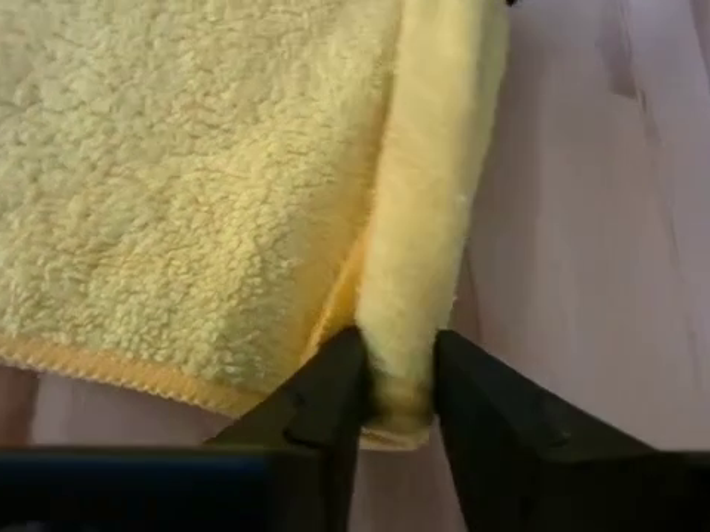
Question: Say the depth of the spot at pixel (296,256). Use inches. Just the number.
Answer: 4.4

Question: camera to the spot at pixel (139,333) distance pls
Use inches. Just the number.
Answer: 3.7

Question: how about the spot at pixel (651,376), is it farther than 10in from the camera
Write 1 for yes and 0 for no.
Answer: 0

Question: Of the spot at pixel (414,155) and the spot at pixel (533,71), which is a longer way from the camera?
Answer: spot at pixel (533,71)

